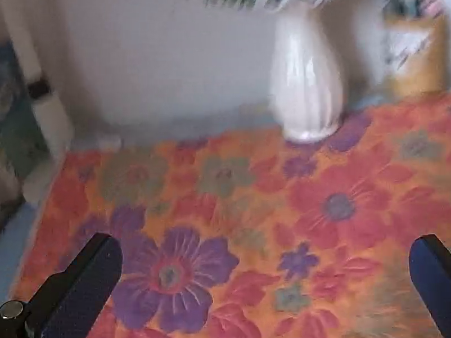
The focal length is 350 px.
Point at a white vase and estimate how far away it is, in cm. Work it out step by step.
Position in the image: (308, 84)
Endpoints: (271, 70), (340, 73)
Size in pixels = √((340 − 271)² + (73 − 70)²) = 69 px
True size ≈ 7.9 cm
Distance from the camera = focal length × true size / size in pixels = 350 × 7.9 / 69 = 40.1 cm
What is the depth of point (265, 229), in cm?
30.4
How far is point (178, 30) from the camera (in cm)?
46.1
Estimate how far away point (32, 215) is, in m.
0.381
